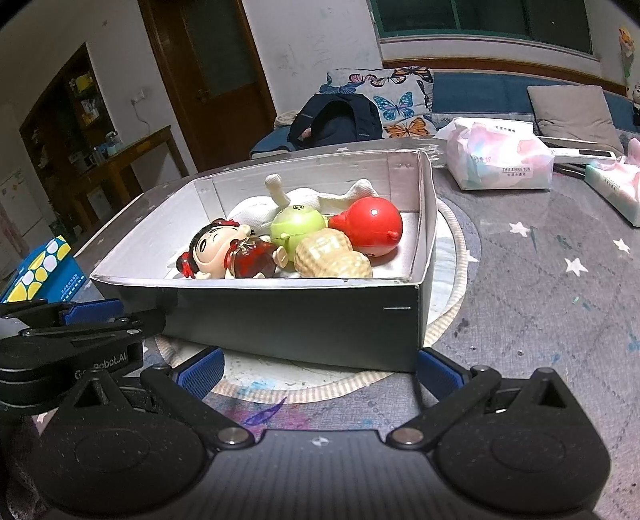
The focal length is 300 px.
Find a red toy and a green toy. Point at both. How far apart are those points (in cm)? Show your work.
Red toy: pixel (372, 223), depth ≈ 21.6 cm
Green toy: pixel (294, 223), depth ≈ 23.5 cm
Offset in the image plane ≈ 5.9 cm
Depth offset = 23.5 − 21.6 = 1.9 cm
Distance = √(offset in the image plane² + depth offset²) = √(5.9² + 1.9²) = 6.2 cm
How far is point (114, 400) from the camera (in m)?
0.06
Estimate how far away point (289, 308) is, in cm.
14.9
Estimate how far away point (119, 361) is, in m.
0.11
